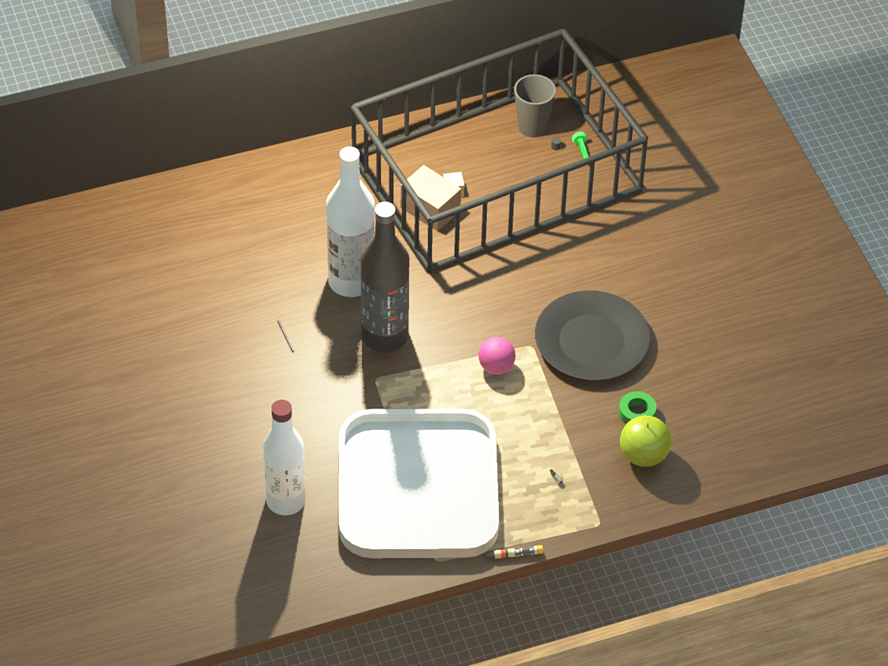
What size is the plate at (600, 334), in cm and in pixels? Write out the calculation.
Actual size ≈ 18.3 cm
Edges: (535, 334), (649, 334)
Size in pixels = 649 - 535 = 114 px
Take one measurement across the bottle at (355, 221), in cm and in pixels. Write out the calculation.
Actual size ≈ 7.5 cm
Edges: (326, 221), (374, 221)
Size in pixels = 374 - 326 = 48 px
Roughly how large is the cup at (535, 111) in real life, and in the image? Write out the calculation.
Actual size ≈ 10.6 cm
Edges: (535, 75), (535, 137)
Size in pixels = 137 - 75 = 62 px
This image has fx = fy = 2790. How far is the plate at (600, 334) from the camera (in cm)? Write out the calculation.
Depth = focal length * actual size / size in pixels = 2790 * 18.3 / 114 = 447.9 cm
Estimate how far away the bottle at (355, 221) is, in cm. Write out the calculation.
Depth = focal length * actual size / size in pixels = 2790 * 7.5 / 48 = 435.9 cm
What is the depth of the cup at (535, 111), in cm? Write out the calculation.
Depth = focal length * actual size / size in pixels = 2790 * 10.6 / 62 = 477.0 cm
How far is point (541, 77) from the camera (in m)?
4.724
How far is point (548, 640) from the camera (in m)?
4.962
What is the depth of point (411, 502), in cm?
427.2
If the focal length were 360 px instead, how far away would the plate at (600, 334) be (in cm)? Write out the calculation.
Depth = focal length * actual size / size in pixels = 360 * 18.3 / 114 = 57.8 cm
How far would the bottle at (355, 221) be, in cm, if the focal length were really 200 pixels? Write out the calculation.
Depth = focal length * actual size / size in pixels = 200 * 7.5 / 48 = 31.2 cm
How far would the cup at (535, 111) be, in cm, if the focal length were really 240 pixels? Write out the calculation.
Depth = focal length * actual size / size in pixels = 240 * 10.6 / 62 = 41.0 cm
